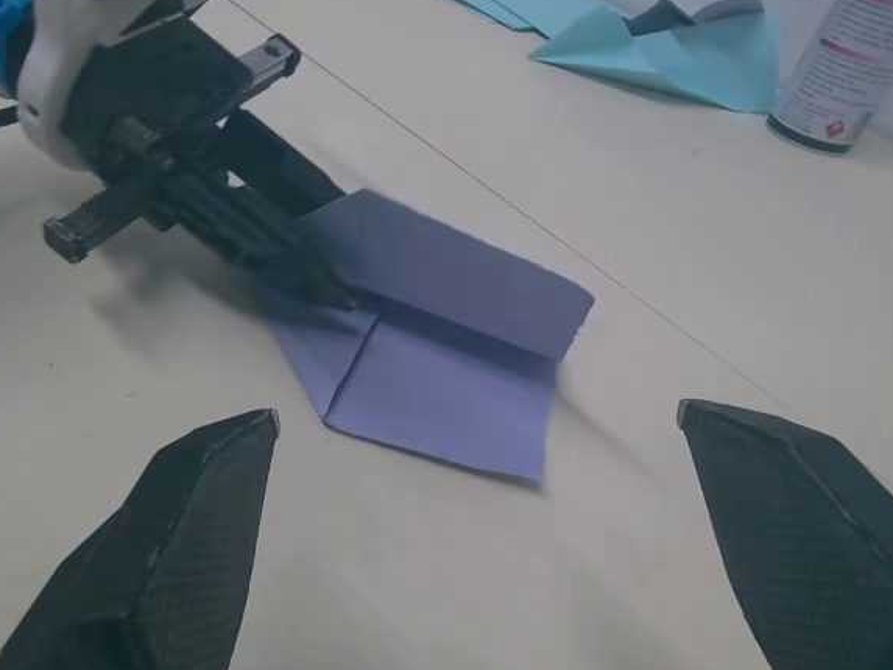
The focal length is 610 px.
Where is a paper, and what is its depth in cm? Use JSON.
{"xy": [438, 370], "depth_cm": 21.5}
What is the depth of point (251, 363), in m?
0.21
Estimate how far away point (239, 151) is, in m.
0.22
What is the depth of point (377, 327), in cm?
22.1
